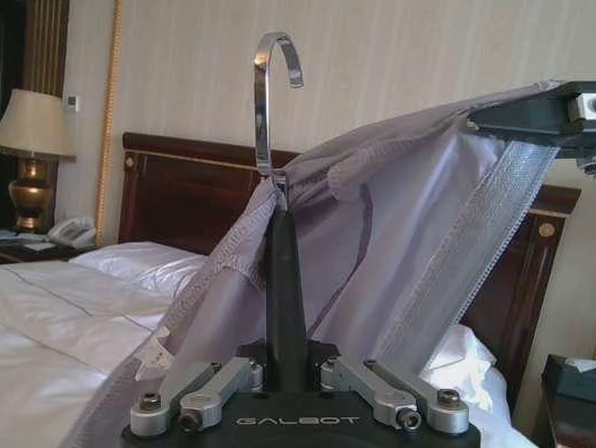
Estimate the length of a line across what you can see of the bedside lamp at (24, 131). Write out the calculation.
Actual size: about 62.6 cm
Edge pixels: (14, 89), (44, 209)
Apparent size = sqrt((44 - 14)^2 + (209 - 89)^2) = 124 px
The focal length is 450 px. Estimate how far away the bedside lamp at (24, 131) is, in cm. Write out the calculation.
Depth = focal length * actual size / apparent size = 450 * 62.6 / 124 = 227.2 cm
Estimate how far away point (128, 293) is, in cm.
147.8
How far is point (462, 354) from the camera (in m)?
1.308
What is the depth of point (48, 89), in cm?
259.3
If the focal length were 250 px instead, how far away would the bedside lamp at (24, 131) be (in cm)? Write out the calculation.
Depth = focal length * actual size / apparent size = 250 * 62.6 / 124 = 126.2 cm
